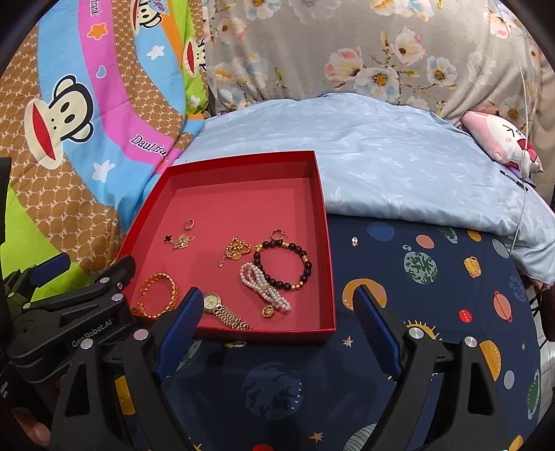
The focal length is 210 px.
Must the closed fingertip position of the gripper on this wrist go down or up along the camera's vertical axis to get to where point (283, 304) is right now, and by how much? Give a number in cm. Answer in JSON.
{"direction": "down", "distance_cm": 2.9}

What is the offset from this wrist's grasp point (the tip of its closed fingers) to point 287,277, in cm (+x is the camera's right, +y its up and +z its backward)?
(0.8, -0.9, -9.5)

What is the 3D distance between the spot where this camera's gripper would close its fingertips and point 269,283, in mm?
91

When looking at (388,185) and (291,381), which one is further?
(388,185)

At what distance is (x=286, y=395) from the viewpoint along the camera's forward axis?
141 millimetres

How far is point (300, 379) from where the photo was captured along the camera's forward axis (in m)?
0.152

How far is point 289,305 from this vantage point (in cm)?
19.3

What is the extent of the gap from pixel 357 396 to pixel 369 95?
108.9cm

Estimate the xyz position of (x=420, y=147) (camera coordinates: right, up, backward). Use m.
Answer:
(0.393, 0.238, -0.468)

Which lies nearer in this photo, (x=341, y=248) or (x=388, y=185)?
(x=341, y=248)

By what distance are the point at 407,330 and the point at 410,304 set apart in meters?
0.156

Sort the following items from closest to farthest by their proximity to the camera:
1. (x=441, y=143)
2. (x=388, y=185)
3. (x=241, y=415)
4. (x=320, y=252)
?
(x=241, y=415)
(x=320, y=252)
(x=388, y=185)
(x=441, y=143)

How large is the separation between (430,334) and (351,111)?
0.850m

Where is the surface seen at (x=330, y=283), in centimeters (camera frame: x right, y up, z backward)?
(4.3, -4.2, -17.2)

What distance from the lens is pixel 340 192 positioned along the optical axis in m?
0.300

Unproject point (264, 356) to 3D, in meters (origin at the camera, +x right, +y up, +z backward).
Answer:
(-0.013, -0.110, -0.170)

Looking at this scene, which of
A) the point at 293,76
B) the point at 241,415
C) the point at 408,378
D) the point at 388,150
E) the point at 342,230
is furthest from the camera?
the point at 293,76

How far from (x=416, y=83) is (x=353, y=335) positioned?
3.519 ft

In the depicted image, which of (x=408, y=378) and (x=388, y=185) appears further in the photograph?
(x=388, y=185)

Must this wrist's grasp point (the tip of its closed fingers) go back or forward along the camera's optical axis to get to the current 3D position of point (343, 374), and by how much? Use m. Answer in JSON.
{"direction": "forward", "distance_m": 0.021}

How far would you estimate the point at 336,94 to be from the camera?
82.5 centimetres

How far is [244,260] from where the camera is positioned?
0.243 m

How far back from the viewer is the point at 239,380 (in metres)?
0.153

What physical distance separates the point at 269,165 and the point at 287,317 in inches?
8.50

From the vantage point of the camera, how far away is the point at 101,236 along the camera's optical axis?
10.82 inches

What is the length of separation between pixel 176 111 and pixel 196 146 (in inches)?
6.09

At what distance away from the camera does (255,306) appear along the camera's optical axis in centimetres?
20.7
